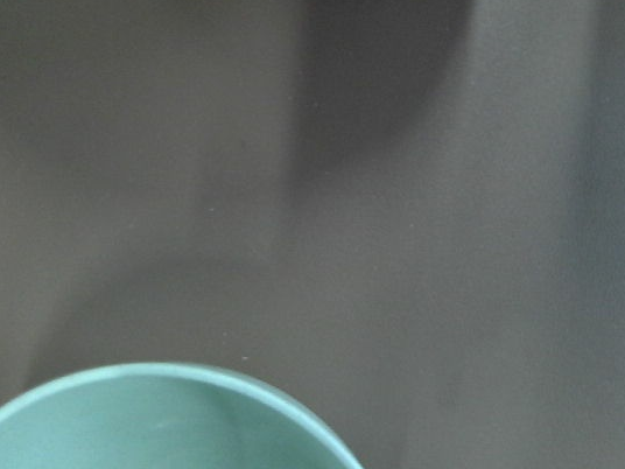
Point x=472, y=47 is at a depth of 0.19 meters.
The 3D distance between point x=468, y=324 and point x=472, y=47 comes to 0.10 meters.
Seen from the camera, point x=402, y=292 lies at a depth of 0.19 meters.
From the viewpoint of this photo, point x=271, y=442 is 0.18 meters away.
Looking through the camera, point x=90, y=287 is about 0.19 meters away.
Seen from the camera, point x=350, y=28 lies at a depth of 0.19 meters.
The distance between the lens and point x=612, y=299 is 0.18 meters.
